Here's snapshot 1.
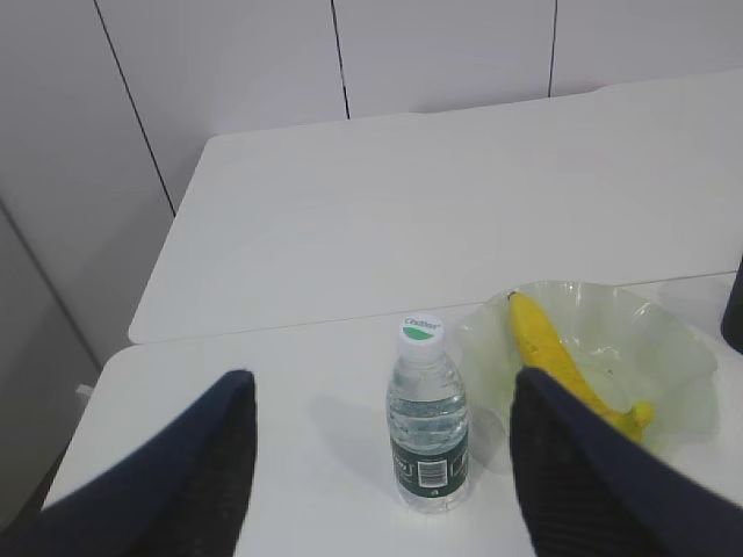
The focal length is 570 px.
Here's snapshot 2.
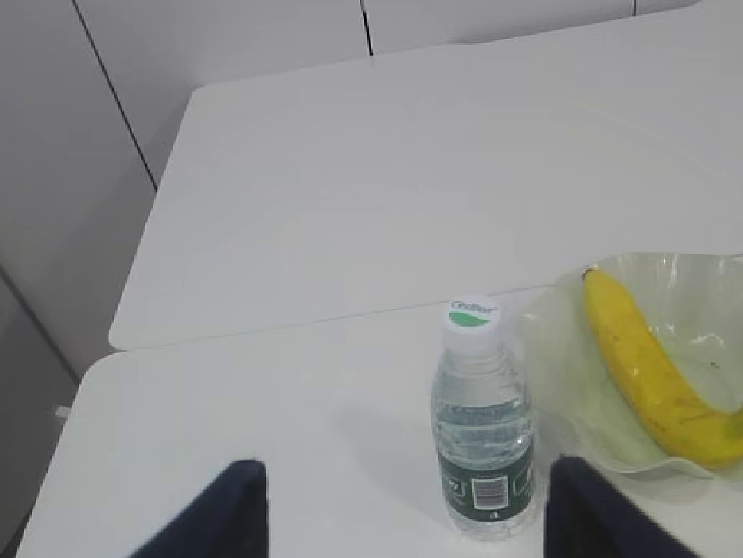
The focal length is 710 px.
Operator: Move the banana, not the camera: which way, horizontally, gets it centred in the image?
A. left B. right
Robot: A
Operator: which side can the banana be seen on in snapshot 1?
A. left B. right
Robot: B
